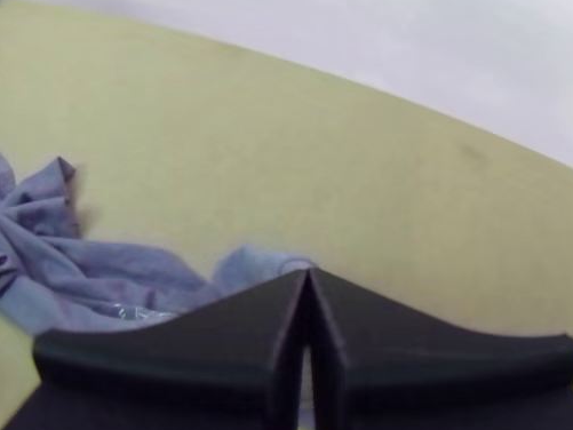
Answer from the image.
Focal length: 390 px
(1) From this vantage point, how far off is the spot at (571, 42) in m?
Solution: 0.346 meters
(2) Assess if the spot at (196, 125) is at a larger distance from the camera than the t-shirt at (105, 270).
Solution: Yep
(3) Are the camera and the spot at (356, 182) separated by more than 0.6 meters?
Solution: Nope
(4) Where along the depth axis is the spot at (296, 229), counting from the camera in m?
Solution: 0.354 meters
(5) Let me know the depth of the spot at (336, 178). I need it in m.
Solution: 0.374 meters
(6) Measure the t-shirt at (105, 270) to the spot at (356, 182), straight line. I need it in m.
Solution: 0.253 meters
